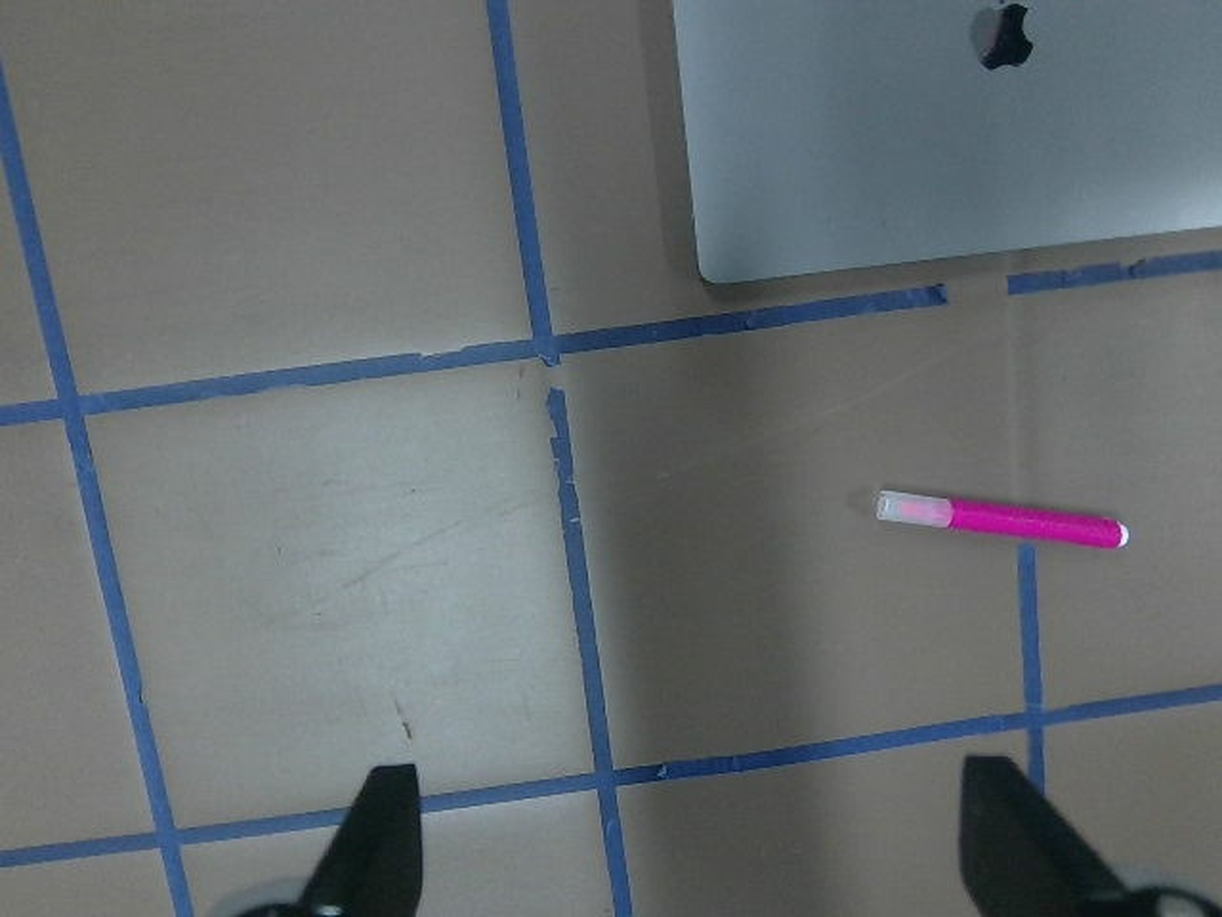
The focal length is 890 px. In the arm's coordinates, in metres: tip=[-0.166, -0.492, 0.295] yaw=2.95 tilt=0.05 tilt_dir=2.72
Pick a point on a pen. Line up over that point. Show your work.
Pen: at (999, 516)
Where the gripper would land: (615, 500)
Gap right in the picture ≈ 0.200 m
Gap up in the picture ≈ -0.013 m
Picture right, in the arm's axes = (cos(yaw), sin(yaw)) = (cos(2.95), sin(2.95)) = (-0.982, 0.190)
Picture up, in the arm's axes = (-sin(yaw), cos(yaw)) = (-0.190, -0.982)
Move = gap right × picture right + gap up × picture up = 0.200 × (-0.982, 0.190) + (-0.013) × (-0.190, -0.982) = (-0.194, 0.051) m
Goal = tip + move = (-0.166, -0.492) + (-0.194, 0.051) = (-0.360, -0.441) m
Length of the move = √((-0.194)² + 0.051²) = 0.201 m
Lined up to begin with (within 0.02 m)? 0.201 ≥ 0.02, so no
